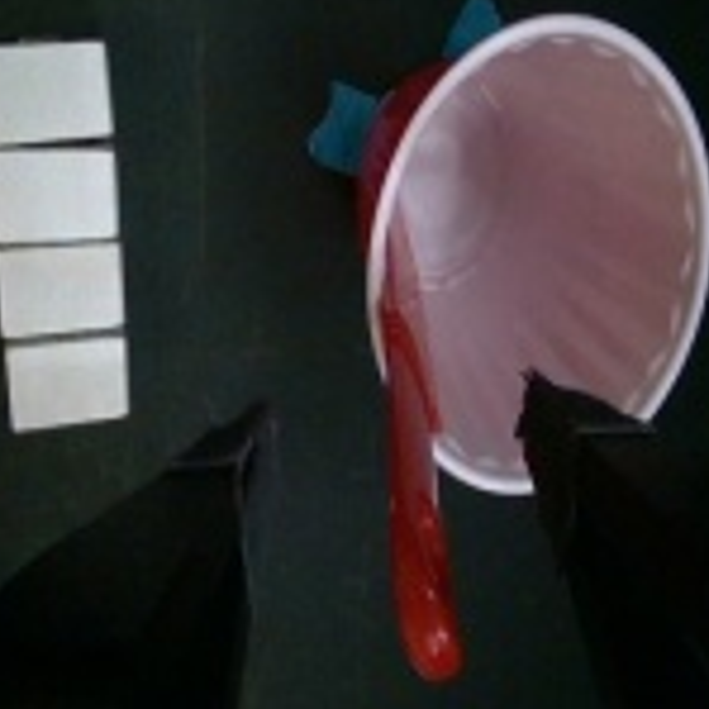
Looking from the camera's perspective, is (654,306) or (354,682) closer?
(654,306)

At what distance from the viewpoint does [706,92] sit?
13.71 inches

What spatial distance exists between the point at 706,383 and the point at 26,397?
1.059ft

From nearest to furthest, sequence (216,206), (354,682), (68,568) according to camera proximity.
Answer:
(68,568) → (216,206) → (354,682)

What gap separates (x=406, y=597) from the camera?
0.124 meters

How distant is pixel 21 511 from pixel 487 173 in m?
0.209

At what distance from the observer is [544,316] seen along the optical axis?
274 mm

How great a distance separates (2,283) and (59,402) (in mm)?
33

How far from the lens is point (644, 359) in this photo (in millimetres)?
233

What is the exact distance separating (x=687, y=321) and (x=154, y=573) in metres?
0.186

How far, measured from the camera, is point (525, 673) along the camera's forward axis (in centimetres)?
38.5

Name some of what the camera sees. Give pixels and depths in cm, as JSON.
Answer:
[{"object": "red cup", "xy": [563, 230], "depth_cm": 28.0}, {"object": "white segmented block", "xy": [54, 230], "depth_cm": 23.2}, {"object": "red utensil", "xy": [416, 444], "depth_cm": 15.0}]

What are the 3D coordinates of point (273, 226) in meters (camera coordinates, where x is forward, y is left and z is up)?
(0.293, 0.032, 0.038)

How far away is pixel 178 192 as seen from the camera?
278mm

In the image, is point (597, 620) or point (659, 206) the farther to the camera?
point (659, 206)

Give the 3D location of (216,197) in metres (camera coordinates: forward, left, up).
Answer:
(0.283, 0.052, 0.045)

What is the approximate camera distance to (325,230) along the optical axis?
0.300 m

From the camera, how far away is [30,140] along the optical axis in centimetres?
22.5
